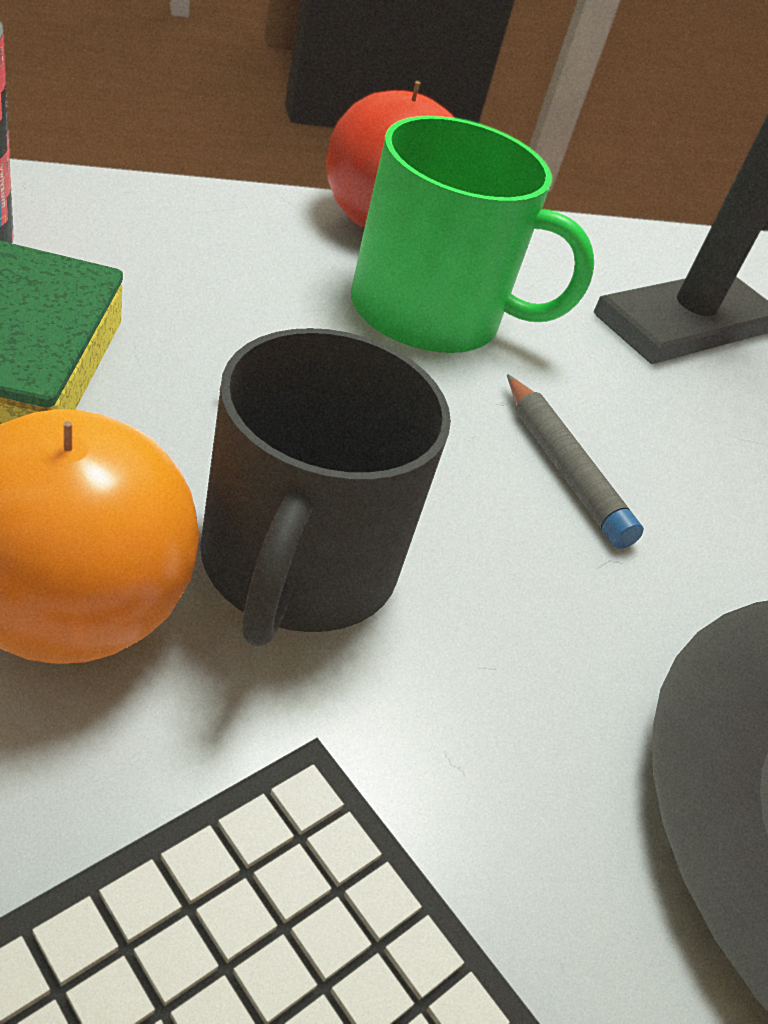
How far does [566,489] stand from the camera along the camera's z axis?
45.6cm

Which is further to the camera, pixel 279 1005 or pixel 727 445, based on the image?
pixel 727 445

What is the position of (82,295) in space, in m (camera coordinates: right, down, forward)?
(-0.133, -0.096, 0.430)

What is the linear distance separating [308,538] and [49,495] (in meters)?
0.086

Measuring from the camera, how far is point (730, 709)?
1.211 ft

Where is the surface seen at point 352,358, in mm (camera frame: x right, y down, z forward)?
(-12, -58, 370)

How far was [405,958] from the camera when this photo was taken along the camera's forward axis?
0.271 meters

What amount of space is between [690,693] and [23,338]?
301mm

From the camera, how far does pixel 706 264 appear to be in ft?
1.817

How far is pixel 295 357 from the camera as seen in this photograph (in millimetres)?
367

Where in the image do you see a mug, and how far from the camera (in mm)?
[342,514], 321 mm

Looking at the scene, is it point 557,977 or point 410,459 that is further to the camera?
point 410,459

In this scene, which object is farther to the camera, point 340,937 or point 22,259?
point 22,259

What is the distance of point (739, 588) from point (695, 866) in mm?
157

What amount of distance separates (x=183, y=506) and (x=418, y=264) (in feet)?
0.723

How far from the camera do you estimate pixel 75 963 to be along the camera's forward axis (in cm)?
25.2

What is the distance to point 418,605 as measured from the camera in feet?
1.266

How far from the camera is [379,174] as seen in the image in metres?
0.481
